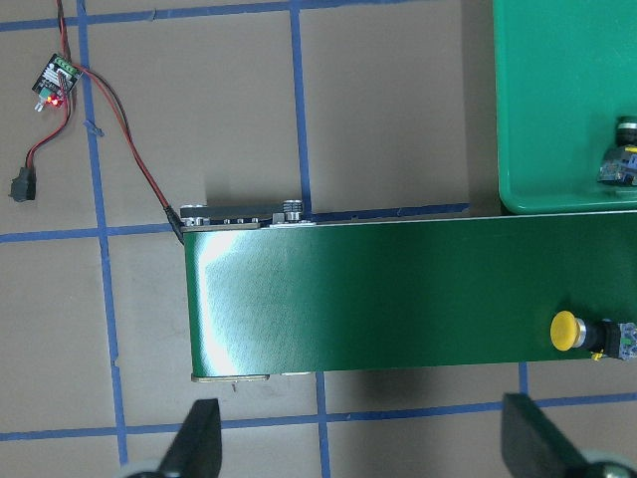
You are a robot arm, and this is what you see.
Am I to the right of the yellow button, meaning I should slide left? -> nope
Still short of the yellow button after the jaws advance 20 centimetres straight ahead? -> yep
